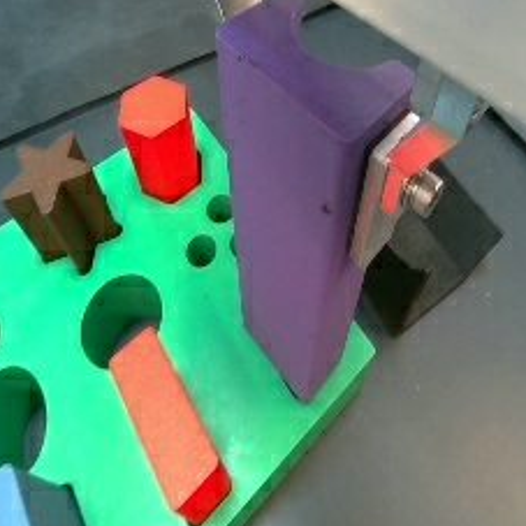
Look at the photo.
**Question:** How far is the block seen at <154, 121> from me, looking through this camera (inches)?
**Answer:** It's 9.7 in away.

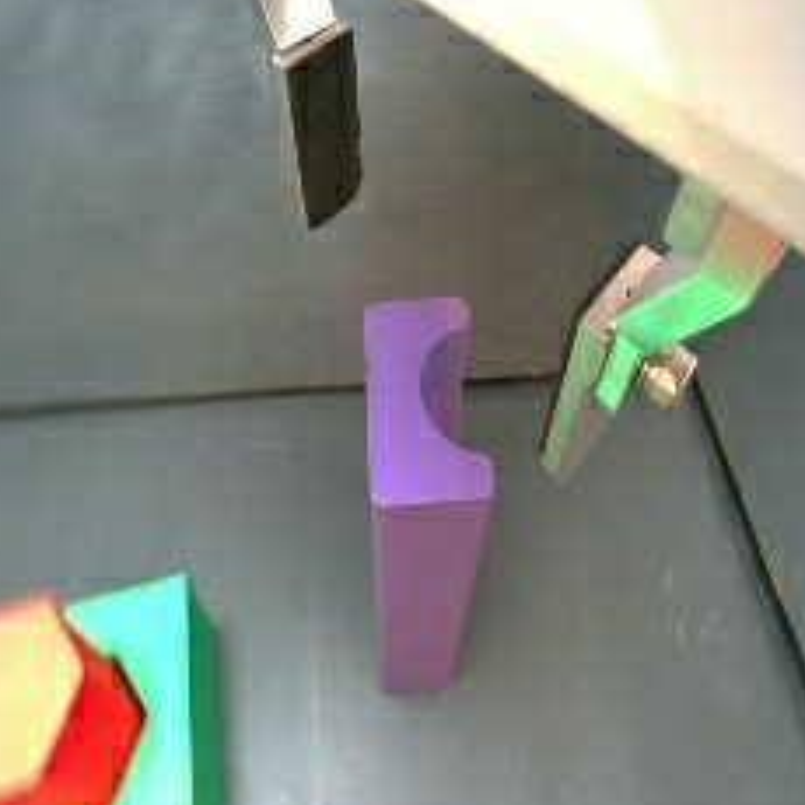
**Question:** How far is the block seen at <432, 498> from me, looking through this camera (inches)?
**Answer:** It's 6.0 in away.

